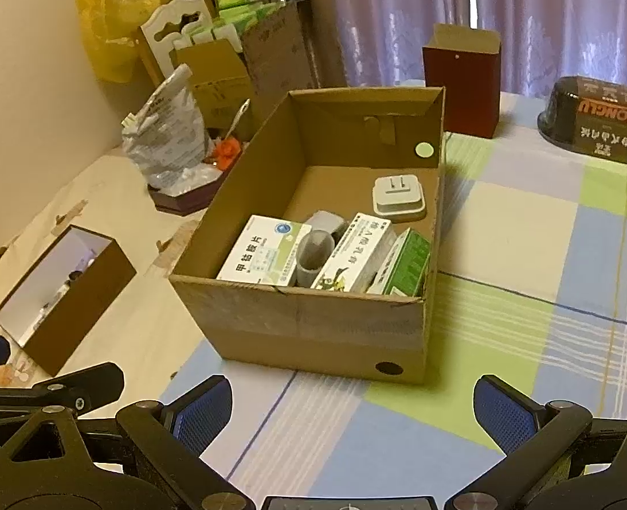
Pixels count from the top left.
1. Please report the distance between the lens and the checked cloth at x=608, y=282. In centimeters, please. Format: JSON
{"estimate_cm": 39.4}
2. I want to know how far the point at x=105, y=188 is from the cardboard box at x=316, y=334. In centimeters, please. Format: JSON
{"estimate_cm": 127.6}
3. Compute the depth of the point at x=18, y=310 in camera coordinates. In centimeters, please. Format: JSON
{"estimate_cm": 93.5}
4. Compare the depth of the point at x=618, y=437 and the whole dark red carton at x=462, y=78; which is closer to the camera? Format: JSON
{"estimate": "point at x=618, y=437"}
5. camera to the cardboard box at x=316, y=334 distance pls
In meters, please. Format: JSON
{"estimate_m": 0.346}
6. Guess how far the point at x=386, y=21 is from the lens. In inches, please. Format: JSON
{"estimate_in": 59.9}
